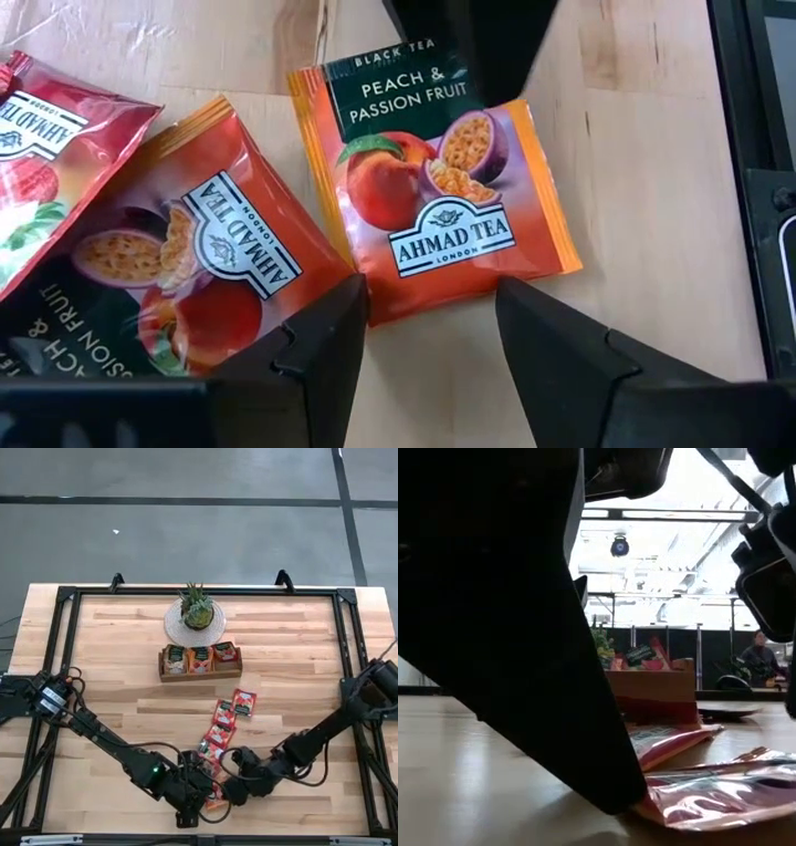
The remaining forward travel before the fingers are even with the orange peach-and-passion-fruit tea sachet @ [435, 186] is 7 mm.
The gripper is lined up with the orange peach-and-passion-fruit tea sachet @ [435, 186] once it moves 1 mm to the left and 29 mm up.
